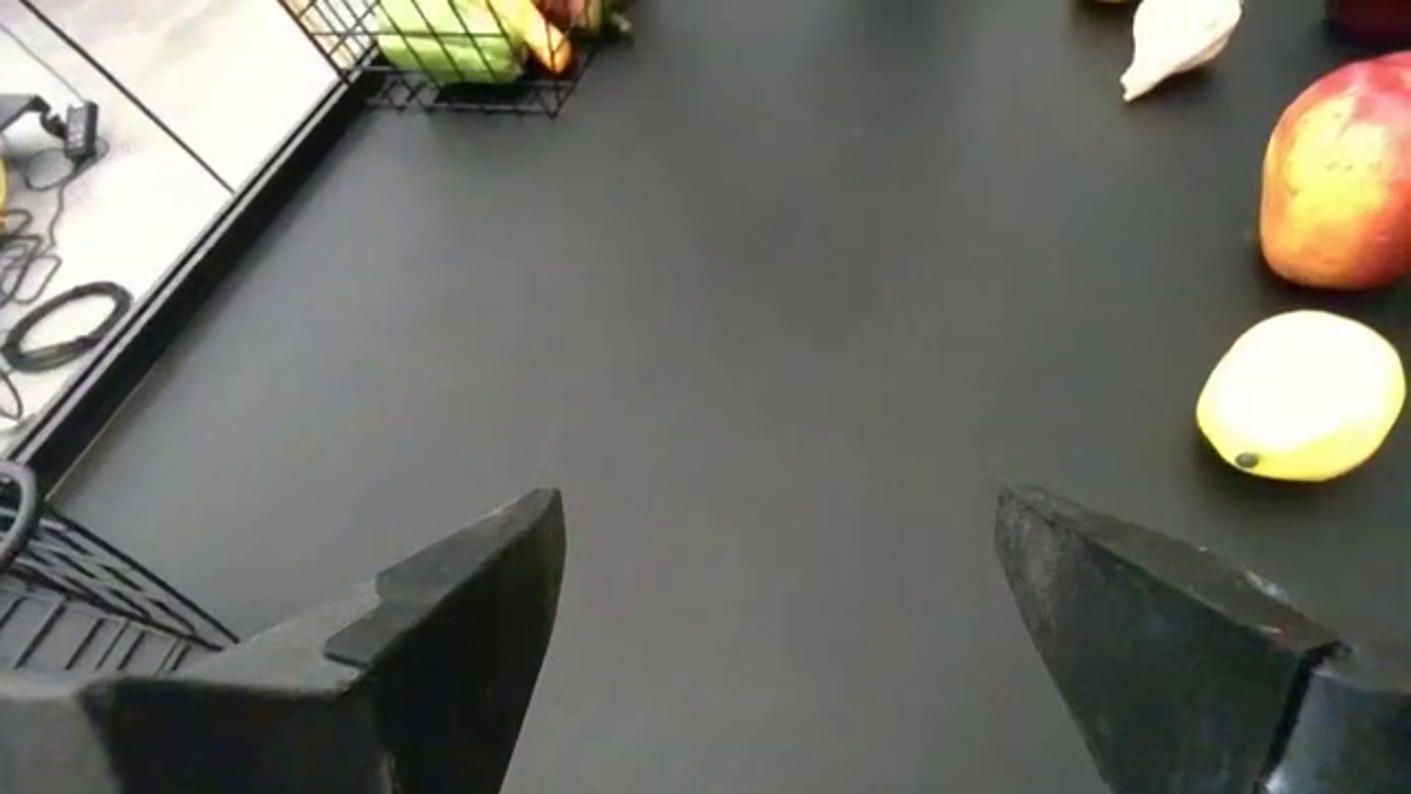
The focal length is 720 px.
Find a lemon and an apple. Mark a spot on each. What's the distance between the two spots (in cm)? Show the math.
Lemon: at (1301, 398), depth: about 23.7 cm
Apple: at (1341, 144), depth: about 26.0 cm
Difference in the image plane: about 9.9 cm
Depth difference = 26.0 - 23.7 = 2.3 cm
Straight-line distance = sqrt(difference in the image plane^2 + depth difference^2) = sqrt(9.9^2 + 2.3^2) = 10.2 cm
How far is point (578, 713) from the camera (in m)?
0.261
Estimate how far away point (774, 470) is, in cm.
30.3
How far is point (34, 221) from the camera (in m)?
2.122
